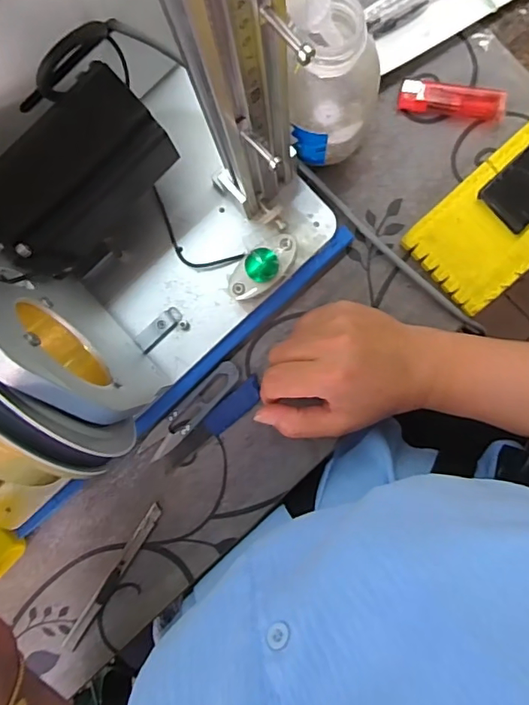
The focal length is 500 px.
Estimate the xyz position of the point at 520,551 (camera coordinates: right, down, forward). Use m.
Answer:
(0.120, 0.093, 0.235)

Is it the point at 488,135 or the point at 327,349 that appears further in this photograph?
the point at 488,135

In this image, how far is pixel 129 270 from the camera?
0.384 metres

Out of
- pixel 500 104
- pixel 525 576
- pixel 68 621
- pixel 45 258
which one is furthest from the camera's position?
pixel 68 621

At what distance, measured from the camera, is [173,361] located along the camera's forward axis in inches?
14.92

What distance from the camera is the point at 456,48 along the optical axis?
38.8 cm

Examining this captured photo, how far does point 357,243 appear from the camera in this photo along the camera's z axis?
1.295 ft

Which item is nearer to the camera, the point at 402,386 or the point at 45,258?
the point at 45,258

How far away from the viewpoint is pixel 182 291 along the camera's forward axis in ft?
1.257

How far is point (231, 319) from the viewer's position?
1.237ft

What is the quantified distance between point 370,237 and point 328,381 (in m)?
0.133

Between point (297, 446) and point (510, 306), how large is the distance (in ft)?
2.760

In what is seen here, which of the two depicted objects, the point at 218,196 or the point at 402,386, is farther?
the point at 218,196

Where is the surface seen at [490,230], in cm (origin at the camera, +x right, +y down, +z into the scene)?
(16.8, -9.1, 37.5)

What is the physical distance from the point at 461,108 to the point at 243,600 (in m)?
0.376

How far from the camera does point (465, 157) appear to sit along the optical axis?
1.287 feet

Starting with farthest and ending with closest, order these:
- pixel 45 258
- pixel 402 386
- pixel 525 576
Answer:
pixel 402 386 > pixel 45 258 > pixel 525 576

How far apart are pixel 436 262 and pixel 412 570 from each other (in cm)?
22.7

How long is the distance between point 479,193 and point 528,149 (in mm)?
46

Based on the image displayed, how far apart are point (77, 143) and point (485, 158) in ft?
0.954

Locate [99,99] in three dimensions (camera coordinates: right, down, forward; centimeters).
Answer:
(-9.2, -14.0, 27.9)

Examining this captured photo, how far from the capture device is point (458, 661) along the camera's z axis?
0.213 metres

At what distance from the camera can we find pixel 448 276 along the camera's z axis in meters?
0.380
